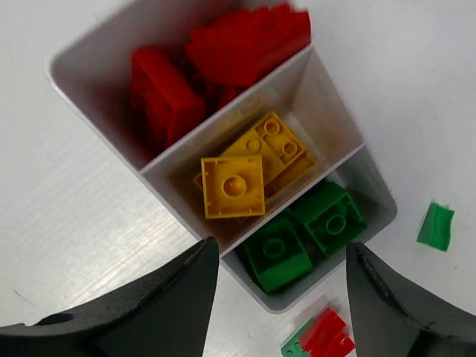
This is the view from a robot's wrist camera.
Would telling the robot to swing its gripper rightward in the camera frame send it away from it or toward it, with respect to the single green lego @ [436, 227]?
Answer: Toward it
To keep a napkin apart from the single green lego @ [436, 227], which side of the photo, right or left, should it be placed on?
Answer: Left
